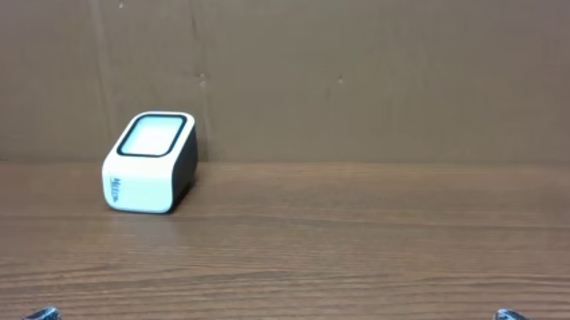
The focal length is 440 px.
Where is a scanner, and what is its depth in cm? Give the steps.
Location: (150, 164)
Edge pixels: (103, 162), (197, 162)
Apparent span = 197 - 103 = 94 px
Actual span ≈ 11.5 cm
Depth = focal length · actual span / apparent span = 440 · 11.5 / 94 = 53.8 cm
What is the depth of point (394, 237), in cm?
45.4
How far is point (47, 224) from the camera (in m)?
0.508
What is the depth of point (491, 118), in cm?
59.5
